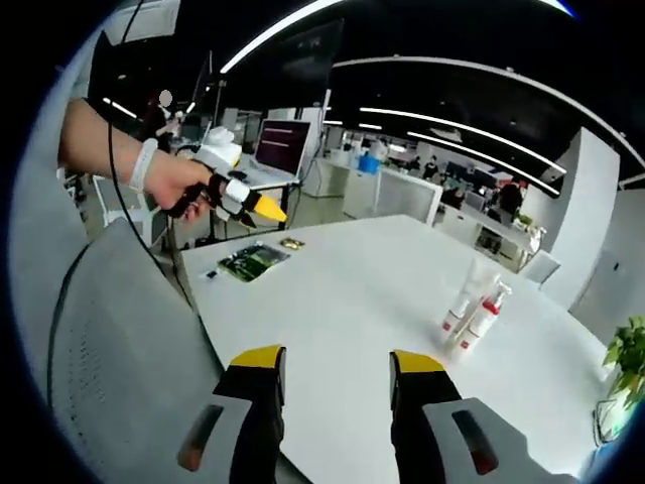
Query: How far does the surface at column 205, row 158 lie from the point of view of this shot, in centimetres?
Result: About 24.8 cm from the camera.
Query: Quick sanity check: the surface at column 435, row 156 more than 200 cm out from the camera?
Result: yep
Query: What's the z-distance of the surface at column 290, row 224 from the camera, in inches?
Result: Around 101.5 in.
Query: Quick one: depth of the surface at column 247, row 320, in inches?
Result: About 13.0 in from the camera.
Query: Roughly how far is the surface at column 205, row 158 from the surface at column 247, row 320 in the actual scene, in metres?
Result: roughly 0.269 m
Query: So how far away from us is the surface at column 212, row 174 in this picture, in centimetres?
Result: Somewhere near 25.3 cm.
